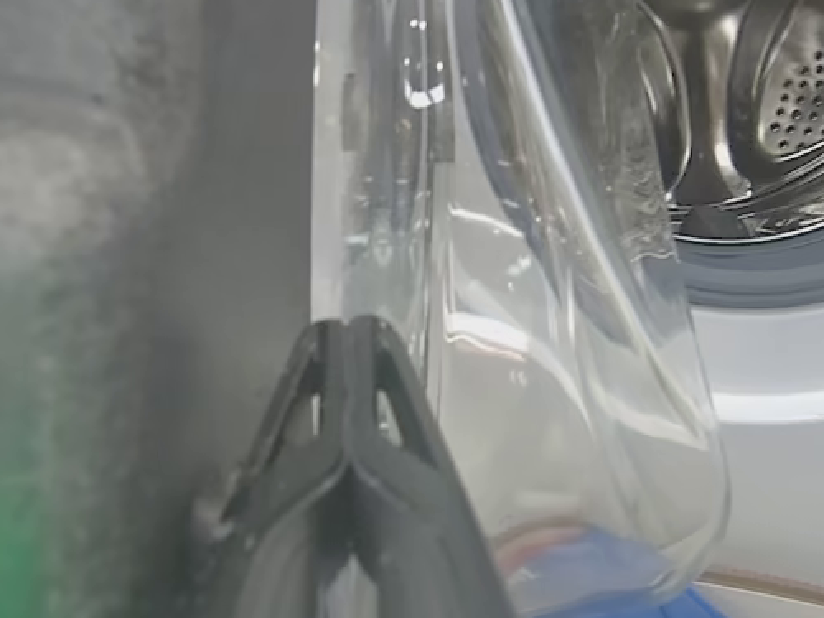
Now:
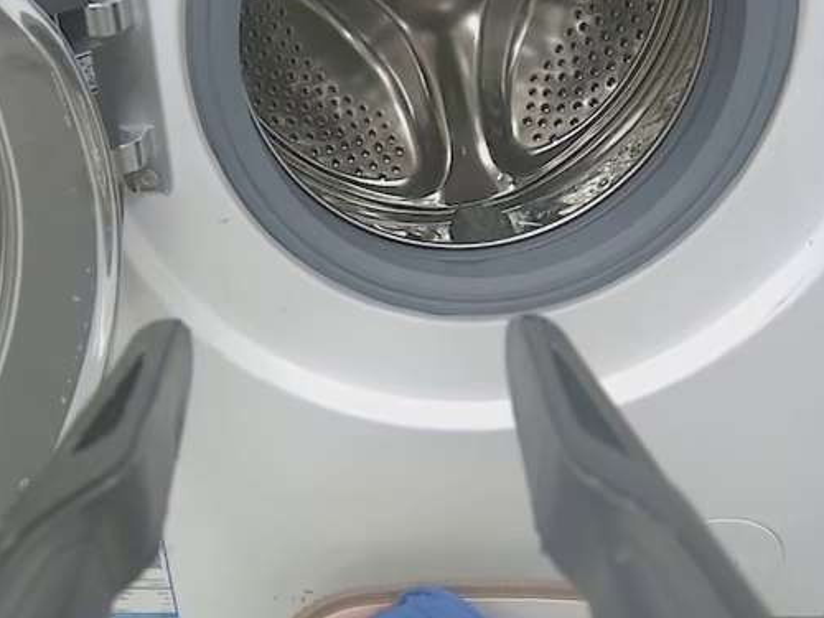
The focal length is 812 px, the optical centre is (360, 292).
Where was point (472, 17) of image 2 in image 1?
[729, 19]
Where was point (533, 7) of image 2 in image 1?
[796, 12]
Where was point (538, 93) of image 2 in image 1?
[790, 99]
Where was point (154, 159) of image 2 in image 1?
[437, 132]
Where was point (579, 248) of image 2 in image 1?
out of view
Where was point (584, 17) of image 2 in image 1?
out of view
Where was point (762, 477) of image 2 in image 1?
out of view
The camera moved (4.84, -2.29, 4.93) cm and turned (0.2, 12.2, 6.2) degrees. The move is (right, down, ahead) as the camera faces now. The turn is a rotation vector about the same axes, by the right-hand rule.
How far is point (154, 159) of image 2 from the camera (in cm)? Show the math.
In image 1: (437, 132)
Lens distortion: small
Without the rotation = (437, 132) rotated by (-0.2, -12.2, -6.2) degrees = (246, 136)
Parallax in x = 246 - 154 = 92 px
Pixels from centre = 246 - 360 = -114 px
Depth = (focal length * move right - pixels from centre * move ahead) / parallax = (812 * 4.84 - (-114) * 4.93) / 92 = (3930.08 - (-562.02)) / 92 = 4492.1 / 92 = 48.8 cm
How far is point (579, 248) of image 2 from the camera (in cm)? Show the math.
In image 1: out of view, so can't triangulate
Depth by eye ~ 51.8 cm
